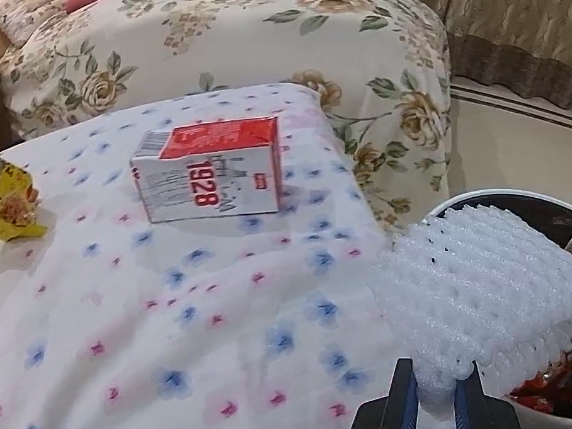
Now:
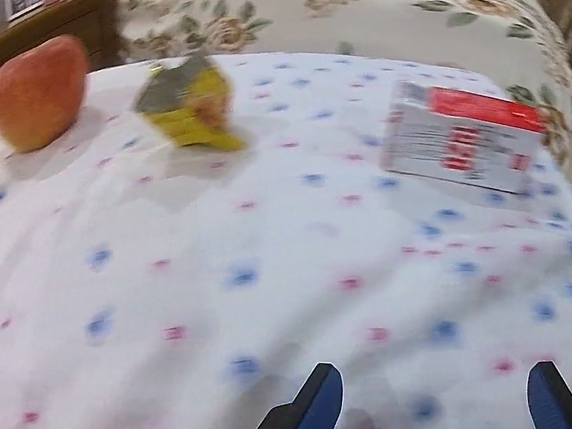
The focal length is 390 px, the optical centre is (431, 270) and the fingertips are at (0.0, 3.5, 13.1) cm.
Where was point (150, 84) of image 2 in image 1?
out of view
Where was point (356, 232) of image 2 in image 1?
[112, 296]
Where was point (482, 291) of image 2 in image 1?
[206, 335]
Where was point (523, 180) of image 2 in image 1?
[281, 196]
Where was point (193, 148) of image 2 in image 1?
[14, 241]
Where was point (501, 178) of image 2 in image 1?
[253, 201]
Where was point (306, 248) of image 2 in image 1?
[77, 320]
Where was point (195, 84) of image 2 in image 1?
out of view
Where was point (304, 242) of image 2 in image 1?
[77, 314]
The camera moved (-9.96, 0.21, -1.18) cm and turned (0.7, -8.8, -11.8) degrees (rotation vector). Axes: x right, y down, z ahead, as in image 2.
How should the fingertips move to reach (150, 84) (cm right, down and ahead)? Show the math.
In image 1: out of view, so can't triangulate
Estimated depth ≈ 15.6 cm
Right of the camera ≈ -15.7 cm
Down from the camera ≈ -10.4 cm
From the fingertips = (right, down, depth) - fingertips = (-15.7, -10.4, 15.6) - (0.0, 3.5, 13.1) = (-15.7, -13.9, 2.5) cm
Would the fingertips close on that exact spot? no
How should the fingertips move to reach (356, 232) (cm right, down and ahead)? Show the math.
In image 1: (112, 296)
Lens distortion: too large to triangulate
Estimated depth ≈ 18.1 cm
Right of the camera = (x - centre x) * depth / focal length = (356 - 431) * 18.1 / 390 = -3.5 cm
Down from the camera = (y - centre y) * depth / focal length = (232 - 270) * 18.1 / 390 = -1.8 cm
From the fingertips = (right, down, depth) - fingertips = (-3.5, -1.8, 18.1) - (0.0, 3.5, 13.1) = (-3.5, -5.3, 5.0) cm
Would the fingertips close on that exact spot? no
